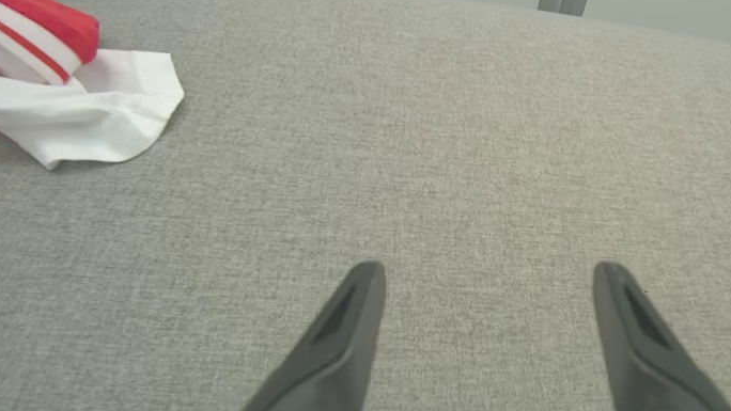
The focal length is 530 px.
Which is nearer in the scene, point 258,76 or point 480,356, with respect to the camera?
point 480,356

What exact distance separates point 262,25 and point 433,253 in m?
0.190

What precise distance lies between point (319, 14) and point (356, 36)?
3.8cm

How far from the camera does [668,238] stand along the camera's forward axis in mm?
196

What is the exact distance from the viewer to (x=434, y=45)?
311 mm

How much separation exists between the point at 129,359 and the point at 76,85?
12.0cm

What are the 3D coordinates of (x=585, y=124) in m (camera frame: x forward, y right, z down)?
(0.253, 0.110, -0.042)

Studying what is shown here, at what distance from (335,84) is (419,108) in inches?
1.71

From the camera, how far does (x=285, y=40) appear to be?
0.996 ft

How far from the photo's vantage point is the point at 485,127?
0.813 ft

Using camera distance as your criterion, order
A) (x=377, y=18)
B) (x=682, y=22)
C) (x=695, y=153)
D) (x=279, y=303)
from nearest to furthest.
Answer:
(x=279, y=303) → (x=695, y=153) → (x=377, y=18) → (x=682, y=22)

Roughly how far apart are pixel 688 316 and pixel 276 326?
14.4 cm

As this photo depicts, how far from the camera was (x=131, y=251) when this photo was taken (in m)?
0.189

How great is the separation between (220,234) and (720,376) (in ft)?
0.588

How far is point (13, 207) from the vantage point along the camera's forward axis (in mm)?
204

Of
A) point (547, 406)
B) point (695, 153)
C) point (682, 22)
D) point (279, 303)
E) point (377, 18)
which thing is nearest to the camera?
point (547, 406)

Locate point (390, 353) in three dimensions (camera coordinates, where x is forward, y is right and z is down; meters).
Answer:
(0.161, 0.008, 0.046)

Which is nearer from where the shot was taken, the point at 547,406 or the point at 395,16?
the point at 547,406

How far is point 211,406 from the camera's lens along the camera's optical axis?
0.152m

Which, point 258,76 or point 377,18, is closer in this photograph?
point 258,76

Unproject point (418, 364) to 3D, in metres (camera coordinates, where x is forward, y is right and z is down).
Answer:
(0.158, 0.016, 0.049)

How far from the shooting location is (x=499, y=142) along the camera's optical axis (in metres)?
0.239

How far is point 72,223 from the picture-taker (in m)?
0.198
